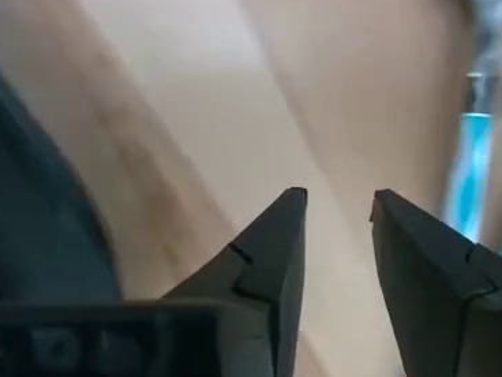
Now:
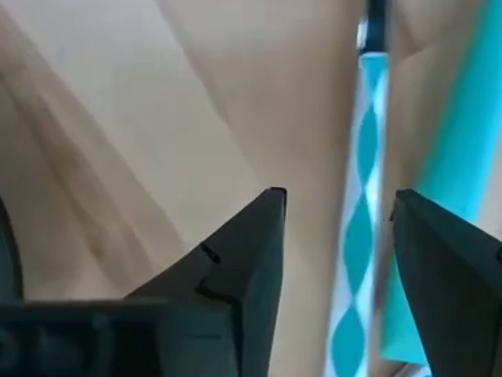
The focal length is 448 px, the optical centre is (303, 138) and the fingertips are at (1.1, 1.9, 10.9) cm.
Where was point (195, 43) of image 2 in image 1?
[292, 81]
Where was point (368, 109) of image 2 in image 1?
[468, 165]
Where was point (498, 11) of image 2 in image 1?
out of view
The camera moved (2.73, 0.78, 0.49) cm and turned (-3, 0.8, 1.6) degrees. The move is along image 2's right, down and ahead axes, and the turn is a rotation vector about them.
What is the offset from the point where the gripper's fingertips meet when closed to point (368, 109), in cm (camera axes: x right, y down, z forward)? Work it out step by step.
Match in image 1: (468, 165)
Lens distortion: small
Without the rotation = (468, 165) rotated by (3, -0.8, -1.6) degrees = (461, 137)
Disparity in x = 461 − 368 = 93 px
Pixels from centre = 461 − 303 = 158 px
Depth = (focal length × move right − pixels from centre × move ahead) ÷ disparity = (448 × 2.73 − 158 × 0.49) ÷ 93 = (1223.04 − 77.42) ÷ 93 = 1145.62 ÷ 93 = 12.3 cm
Right of the camera = (x − centre x) × depth ÷ focal length = (368 − 303) × 12.3 ÷ 448 = 1.8 cm
Down from the camera = (y − centre y) × depth ÷ focal length = (109 − 138) × 12.3 ÷ 448 = -0.8 cm
From the fingertips = (right, down, depth) − fingertips = (1.8, -0.8, 12.3) − (1.1, 1.9, 10.9) = (0.7, -2.7, 1.4) cm
Between the fingers? no
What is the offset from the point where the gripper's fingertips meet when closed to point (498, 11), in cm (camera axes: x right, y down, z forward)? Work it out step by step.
Match in image 1: out of view, so can't triangulate
Depth by eye ≈ 10.9 cm
Right of the camera = (x − centre x) × depth ÷ focal length = (498 − 303) × 10.9 ÷ 448 = 4.7 cm
Down from the camera = (y − centre y) × depth ÷ focal length = (11 − 138) × 10.9 ÷ 448 = -3.1 cm
From the fingertips = (right, down, depth) − fingertips = (4.7, -3.1, 10.9) − (1.1, 1.9, 10.9) = (3.6, -5.0, 0.0) cm
Between the fingers? no
